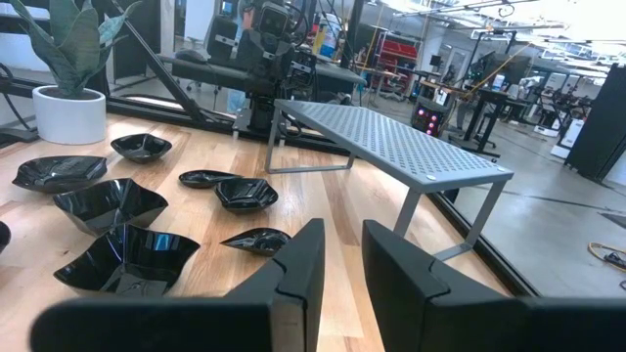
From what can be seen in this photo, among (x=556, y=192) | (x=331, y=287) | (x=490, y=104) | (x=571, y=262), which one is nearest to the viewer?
(x=331, y=287)

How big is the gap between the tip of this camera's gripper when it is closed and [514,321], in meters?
0.073

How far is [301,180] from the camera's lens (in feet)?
1.935

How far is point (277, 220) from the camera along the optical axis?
44.8cm

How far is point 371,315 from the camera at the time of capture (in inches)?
12.81

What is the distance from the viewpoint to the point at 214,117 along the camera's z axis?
0.760 metres

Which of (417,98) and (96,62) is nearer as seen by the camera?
(96,62)

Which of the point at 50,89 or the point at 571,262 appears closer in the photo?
the point at 50,89

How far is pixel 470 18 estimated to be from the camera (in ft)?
14.916

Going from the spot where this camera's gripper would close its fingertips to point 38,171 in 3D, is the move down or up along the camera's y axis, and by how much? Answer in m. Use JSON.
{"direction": "up", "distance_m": 0.026}

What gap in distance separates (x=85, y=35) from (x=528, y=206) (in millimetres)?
4091

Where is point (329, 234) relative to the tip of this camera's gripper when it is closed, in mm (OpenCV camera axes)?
(12, 60, 337)

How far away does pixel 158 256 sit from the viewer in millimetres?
301

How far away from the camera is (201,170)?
1.701ft

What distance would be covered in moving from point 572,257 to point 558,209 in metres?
1.230

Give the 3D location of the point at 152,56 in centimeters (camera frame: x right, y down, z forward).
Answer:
(-34.2, -25.9, 67.0)

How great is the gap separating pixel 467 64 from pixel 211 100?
4.452 m

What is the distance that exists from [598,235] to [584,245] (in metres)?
0.506

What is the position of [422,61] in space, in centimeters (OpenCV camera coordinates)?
(160.8, -172.9, 467.0)

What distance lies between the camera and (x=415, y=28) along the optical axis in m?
4.569

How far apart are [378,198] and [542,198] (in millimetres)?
4203

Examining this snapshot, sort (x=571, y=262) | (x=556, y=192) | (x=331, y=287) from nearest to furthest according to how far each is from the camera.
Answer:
1. (x=331, y=287)
2. (x=571, y=262)
3. (x=556, y=192)

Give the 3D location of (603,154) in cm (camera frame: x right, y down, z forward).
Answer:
(432.2, -34.6, 469.0)

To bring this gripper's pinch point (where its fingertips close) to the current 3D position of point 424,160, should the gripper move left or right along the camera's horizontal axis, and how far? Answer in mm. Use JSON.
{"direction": "right", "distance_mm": 128}

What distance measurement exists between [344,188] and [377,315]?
52.0 cm

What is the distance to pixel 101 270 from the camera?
0.282 m
